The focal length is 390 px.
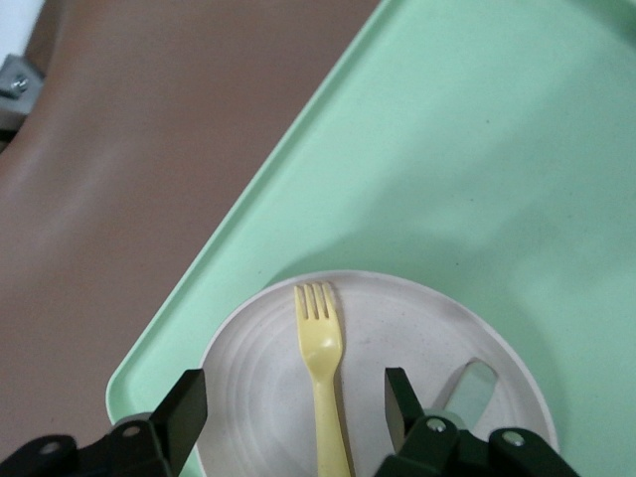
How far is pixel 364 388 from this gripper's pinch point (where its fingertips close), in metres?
0.076

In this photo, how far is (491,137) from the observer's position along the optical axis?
19.3 cm

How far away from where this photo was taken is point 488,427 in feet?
0.685

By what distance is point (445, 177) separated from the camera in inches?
7.92

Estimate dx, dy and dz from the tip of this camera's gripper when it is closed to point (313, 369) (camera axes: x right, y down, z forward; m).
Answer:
(0.007, 0.015, 0.059)

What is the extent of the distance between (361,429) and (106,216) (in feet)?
0.714

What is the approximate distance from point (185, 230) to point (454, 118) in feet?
0.570

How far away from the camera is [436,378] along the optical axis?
0.699 ft

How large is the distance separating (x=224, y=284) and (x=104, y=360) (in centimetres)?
12.1

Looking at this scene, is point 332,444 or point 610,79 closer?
point 610,79

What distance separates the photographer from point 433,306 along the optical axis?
0.201m

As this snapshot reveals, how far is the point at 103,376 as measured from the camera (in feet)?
0.934

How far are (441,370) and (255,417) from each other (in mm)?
121

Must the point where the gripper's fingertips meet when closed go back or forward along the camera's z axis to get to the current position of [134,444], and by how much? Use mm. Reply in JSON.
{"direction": "back", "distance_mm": 61}

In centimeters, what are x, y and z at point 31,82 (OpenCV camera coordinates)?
(-19.5, -10.6, 25.7)

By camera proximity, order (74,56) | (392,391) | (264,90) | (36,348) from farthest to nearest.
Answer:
1. (36,348)
2. (74,56)
3. (264,90)
4. (392,391)

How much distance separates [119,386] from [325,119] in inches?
9.18

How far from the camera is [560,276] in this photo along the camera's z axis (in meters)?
0.193

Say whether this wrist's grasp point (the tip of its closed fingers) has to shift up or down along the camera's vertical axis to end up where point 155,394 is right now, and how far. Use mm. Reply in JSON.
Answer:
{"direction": "down", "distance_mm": 50}

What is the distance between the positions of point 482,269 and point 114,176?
0.237 metres

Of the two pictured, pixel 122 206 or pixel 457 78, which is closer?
pixel 457 78

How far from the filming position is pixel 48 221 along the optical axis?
274mm

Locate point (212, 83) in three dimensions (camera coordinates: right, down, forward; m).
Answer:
(-0.065, -0.094, 0.229)

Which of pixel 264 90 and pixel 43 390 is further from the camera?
pixel 43 390

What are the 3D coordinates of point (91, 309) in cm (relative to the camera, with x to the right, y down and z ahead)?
(-16.7, 5.1, 27.8)

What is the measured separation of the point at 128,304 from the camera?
0.269 m

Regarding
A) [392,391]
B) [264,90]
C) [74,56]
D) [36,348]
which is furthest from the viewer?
[36,348]
